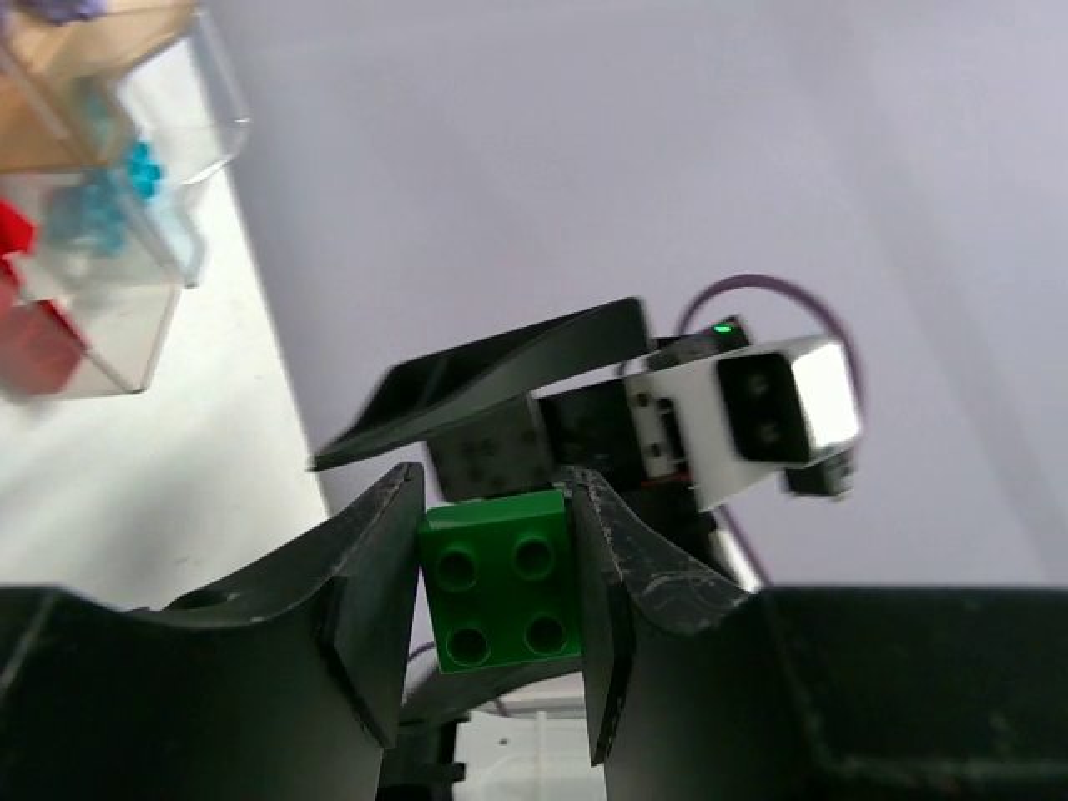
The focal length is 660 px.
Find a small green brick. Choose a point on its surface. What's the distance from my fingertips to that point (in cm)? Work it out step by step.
Where the fingertips would meet: pixel (497, 480), depth: about 14.9 cm
Small green brick: pixel (498, 559), depth: about 13.0 cm
Ahead = object depth - fingertip depth = 13.0 - 14.9 = -1.9 cm
Right of the fingertips: about 0.1 cm
Down from the fingertips: about 1.4 cm
Total distance = sqrt(ahead^2 + right^2 + down^2) = sqrt((-1.9)^2 + 0.1^2 + 1.4^2) = 2.4 cm
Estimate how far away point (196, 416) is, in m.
0.46
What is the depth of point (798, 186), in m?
0.58
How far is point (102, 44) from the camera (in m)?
0.35
